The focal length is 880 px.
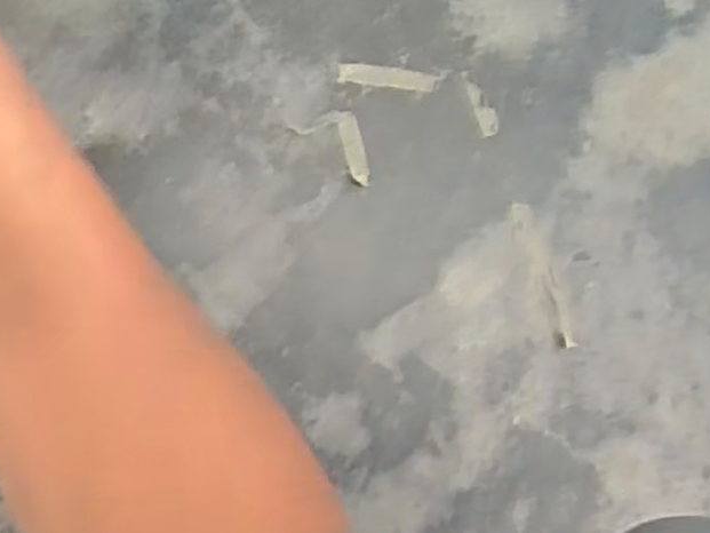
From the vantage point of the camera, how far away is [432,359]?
24.57 inches

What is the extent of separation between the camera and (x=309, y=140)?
0.615 m

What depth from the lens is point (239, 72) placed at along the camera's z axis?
0.610 meters

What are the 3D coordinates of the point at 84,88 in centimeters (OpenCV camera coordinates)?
(-18.4, -12.1, 59.5)

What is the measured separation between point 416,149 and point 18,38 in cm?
28.2

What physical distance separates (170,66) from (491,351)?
0.987 feet

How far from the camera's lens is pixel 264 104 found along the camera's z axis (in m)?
0.612

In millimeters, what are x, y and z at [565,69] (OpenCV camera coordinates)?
(155, -145, 645)

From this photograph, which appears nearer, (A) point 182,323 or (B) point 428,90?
(A) point 182,323

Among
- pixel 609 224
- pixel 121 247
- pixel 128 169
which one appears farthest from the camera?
pixel 609 224

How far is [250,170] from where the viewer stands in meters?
0.608

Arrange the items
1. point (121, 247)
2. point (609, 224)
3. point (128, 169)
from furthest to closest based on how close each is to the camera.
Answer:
point (609, 224) > point (128, 169) > point (121, 247)

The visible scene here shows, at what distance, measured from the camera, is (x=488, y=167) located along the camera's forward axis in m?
0.637

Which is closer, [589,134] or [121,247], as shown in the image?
[121,247]

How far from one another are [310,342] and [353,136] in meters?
0.148

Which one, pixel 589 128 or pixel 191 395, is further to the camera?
pixel 589 128

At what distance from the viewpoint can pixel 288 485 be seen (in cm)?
28.5

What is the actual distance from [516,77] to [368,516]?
33.1 cm

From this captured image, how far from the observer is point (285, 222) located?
0.609 meters

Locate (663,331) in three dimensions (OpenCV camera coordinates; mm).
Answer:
(226, 47, 643)

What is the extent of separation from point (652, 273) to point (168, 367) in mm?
476

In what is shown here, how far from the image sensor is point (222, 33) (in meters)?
0.610

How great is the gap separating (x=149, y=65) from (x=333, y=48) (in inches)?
5.05
